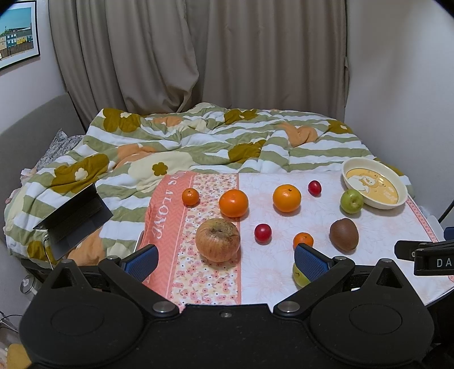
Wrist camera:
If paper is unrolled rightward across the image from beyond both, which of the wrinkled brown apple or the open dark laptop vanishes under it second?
The wrinkled brown apple

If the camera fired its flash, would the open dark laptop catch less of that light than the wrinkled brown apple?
Yes

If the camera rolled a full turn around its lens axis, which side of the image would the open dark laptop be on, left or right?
Left

